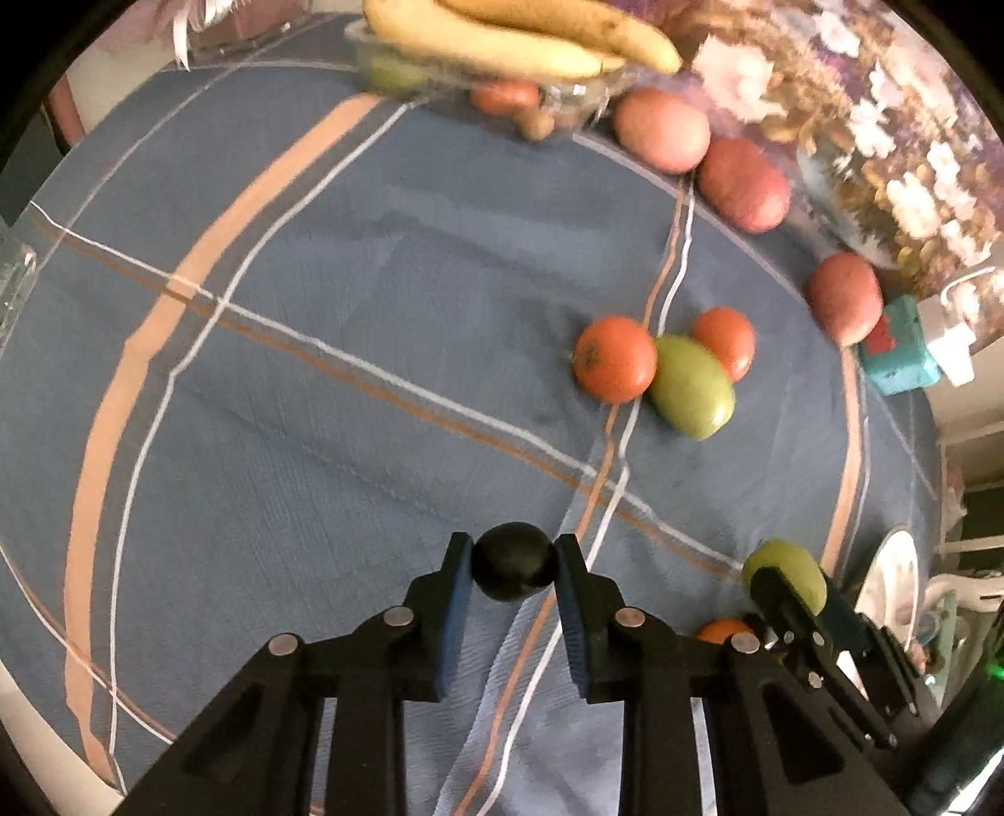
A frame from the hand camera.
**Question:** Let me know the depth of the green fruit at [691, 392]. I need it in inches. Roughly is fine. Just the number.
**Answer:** 6

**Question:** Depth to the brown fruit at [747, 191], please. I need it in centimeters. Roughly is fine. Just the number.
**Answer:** 19

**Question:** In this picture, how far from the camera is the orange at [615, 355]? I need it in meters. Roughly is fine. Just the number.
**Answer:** 0.15

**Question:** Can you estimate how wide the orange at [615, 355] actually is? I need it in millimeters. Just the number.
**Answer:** 36

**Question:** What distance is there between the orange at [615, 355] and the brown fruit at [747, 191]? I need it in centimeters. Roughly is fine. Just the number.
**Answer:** 20

